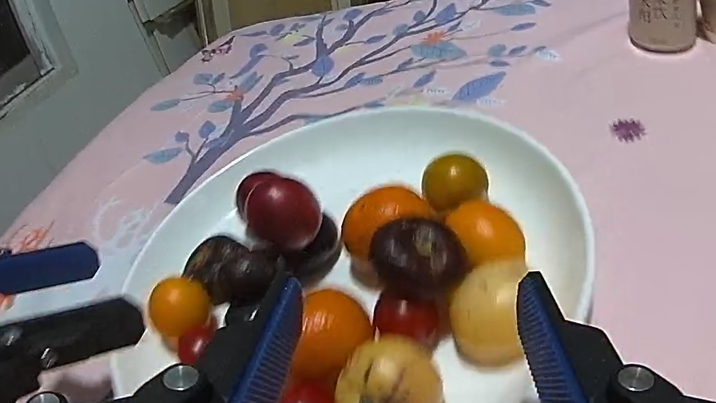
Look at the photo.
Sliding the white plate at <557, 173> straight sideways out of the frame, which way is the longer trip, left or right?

Left.

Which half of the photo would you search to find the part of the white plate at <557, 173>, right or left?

Right.

